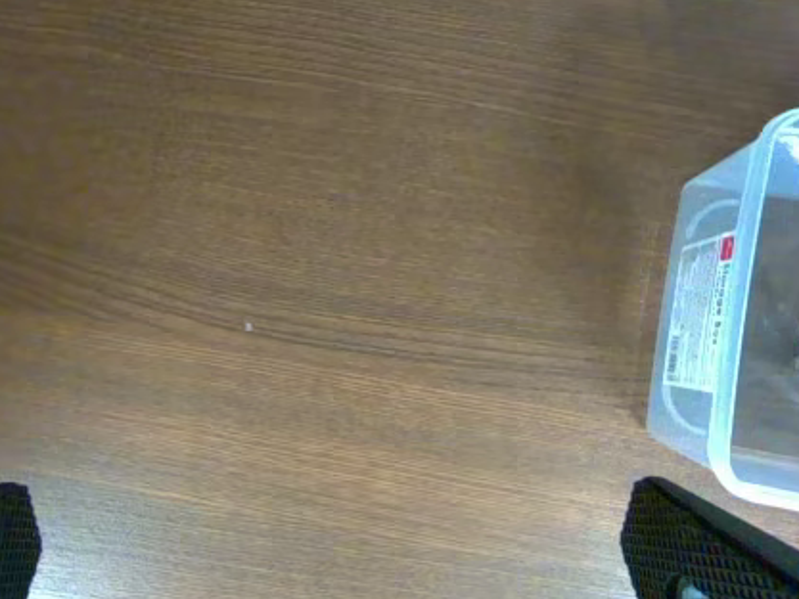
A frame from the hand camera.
Operator: Looking at the image, is the container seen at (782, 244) situated on the gripper's left or right?
Robot: Right, no doubt.
Operator: State the distance between the gripper fingertips and the white label seen at (706, 261).
Robot: Something like 30.4cm.
Operator: Along the line the hand is pointing, how far ahead of the fingertips does the container lie?
Robot: 28.6cm from the fingertips.
